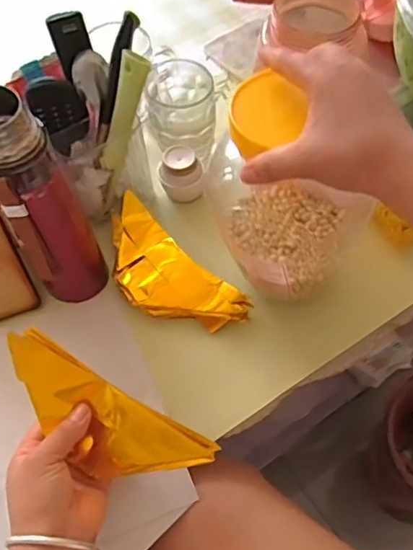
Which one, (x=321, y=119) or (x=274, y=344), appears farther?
(x=274, y=344)

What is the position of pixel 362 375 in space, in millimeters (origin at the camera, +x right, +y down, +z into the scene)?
(265, 171, 832)

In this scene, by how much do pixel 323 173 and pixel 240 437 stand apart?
1.804ft

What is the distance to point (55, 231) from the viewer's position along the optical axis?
1.674 ft

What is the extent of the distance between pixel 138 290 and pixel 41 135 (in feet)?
0.577

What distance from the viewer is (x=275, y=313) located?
545 millimetres

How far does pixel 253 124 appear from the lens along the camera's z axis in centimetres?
41.8

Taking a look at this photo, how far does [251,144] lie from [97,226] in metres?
0.263

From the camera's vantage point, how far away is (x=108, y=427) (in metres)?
0.429

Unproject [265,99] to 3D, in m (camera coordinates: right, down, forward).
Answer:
(0.048, -0.126, 0.418)

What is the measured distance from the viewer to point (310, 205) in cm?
54.9

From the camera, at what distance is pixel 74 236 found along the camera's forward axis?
20.91 inches

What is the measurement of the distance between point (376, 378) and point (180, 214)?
0.423 meters

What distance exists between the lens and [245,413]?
521 millimetres

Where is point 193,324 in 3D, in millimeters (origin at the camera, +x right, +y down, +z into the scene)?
(-10, 56, 546)

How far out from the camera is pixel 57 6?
909 millimetres

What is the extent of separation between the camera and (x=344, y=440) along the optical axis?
1.028 m

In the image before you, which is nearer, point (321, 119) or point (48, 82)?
point (321, 119)

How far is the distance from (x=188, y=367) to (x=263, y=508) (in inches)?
6.22

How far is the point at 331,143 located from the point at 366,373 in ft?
1.828
